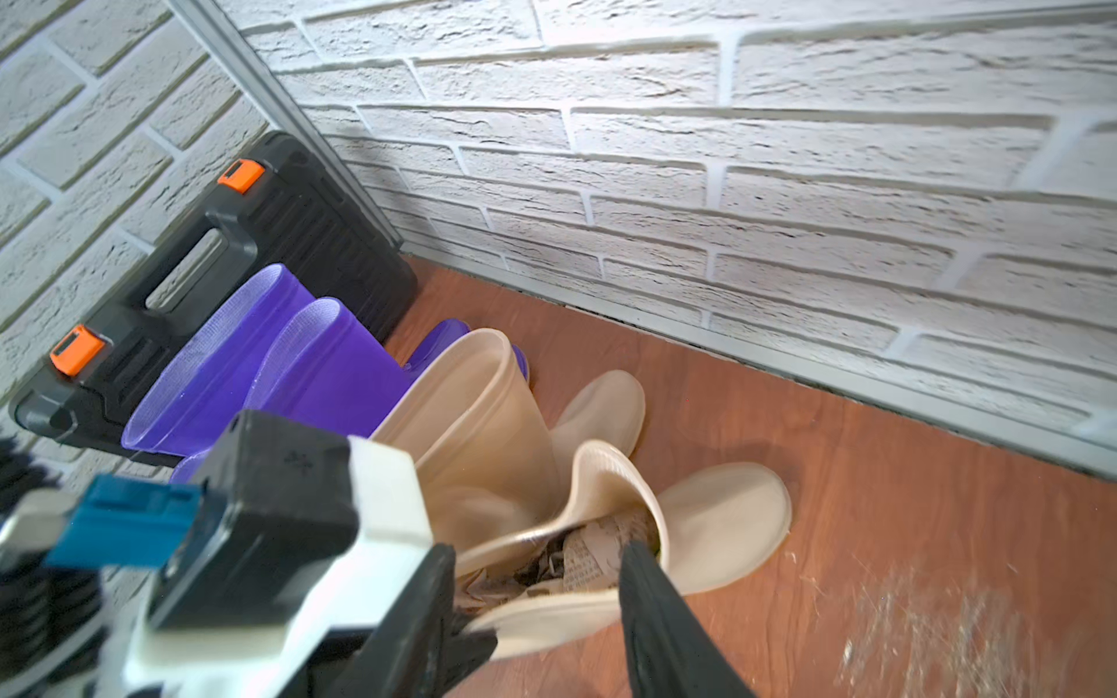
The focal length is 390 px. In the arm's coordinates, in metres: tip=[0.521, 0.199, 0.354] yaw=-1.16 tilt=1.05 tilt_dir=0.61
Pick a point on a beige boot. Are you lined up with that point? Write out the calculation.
Beige boot: at (723, 515)
Where the gripper would land if lowered vertically: (655, 594)
Gap right in the picture ≈ 0.069 m
Gap up in the picture ≈ 0.056 m
Picture right, in the arm's axes = (cos(yaw), sin(yaw)) = (cos(-1.16), sin(-1.16)) = (0.399, -0.917)
Picture up, in the arm's axes = (-sin(yaw), cos(yaw)) = (0.917, 0.399)
Move = gap right × picture right + gap up × picture up = 0.069 × (0.399, -0.917) + 0.056 × (0.917, 0.399) = (0.079, -0.041) m
Target = tip + move = (0.521, 0.199) + (0.079, -0.041) = (0.600, 0.158) m
Distance to move = √(0.079² + (-0.041)²) = 0.089 m
Lined up (within 0.02 m)? 0.089 ≥ 0.02, so no
